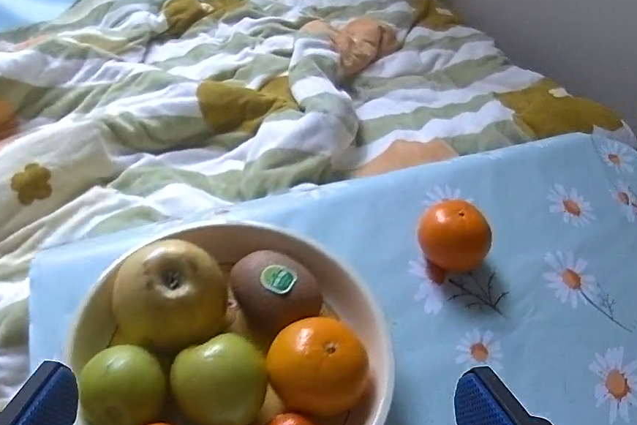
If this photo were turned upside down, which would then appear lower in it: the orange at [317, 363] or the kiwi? The kiwi
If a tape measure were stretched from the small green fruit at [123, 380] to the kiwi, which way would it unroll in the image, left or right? Right
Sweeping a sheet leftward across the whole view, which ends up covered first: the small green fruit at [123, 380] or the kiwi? The kiwi
